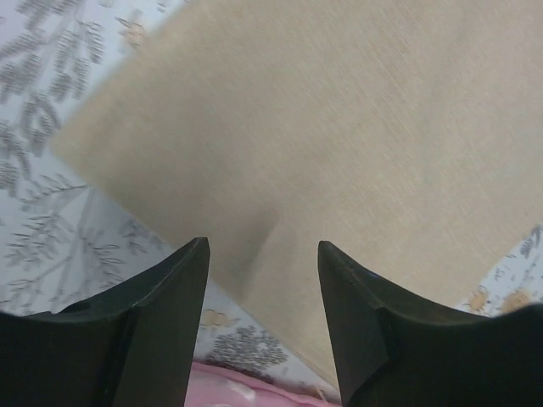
The distance between the lens and the point at 141,104 is 0.156 m.
The camera is separated from the point at 30,341 by 0.043 m.
Comparing how far the point at 366,388 and the point at 506,223 are from the camera, the farther is the point at 506,223.
